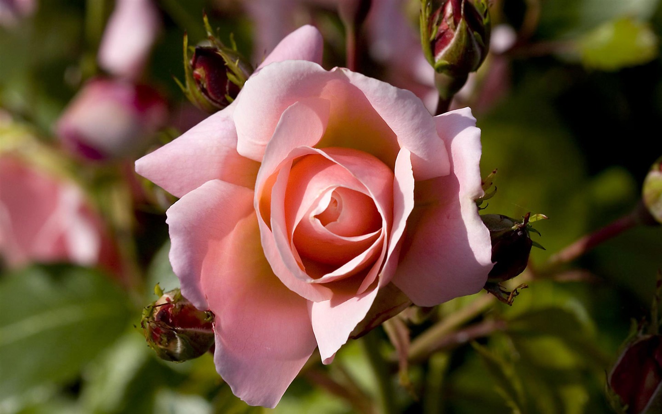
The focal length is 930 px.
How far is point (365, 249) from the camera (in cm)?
20.4
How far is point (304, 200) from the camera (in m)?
0.203
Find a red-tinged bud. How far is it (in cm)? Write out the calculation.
Location: (214, 73)
Endpoints: (206, 16), (212, 112)
Size in the image = √((212 − 206)² + (112 − 16)²) = 96 px
Physical size ≈ 2.4 cm
Depth = focal length × physical size / size in the image = 930 × 2.4 / 96 = 23.2 cm
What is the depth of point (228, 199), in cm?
20.7
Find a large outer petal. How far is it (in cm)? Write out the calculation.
Location: (239, 291)
Endpoints: (197, 188), (281, 394)
Size in the image = √((281 − 197)² + (394 − 188)²) = 222 px
Physical size ≈ 4.9 cm
Depth = focal length × physical size / size in the image = 930 × 4.9 / 222 = 20.5 cm
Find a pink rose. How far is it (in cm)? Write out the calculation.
Location: (318, 212)
Endpoints: (191, 299), (469, 111)
Size in the image = √((469 − 191)² + (299 − 111)²) = 336 px
Physical size ≈ 7.3 cm
Depth = focal length × physical size / size in the image = 930 × 7.3 / 336 = 20.2 cm
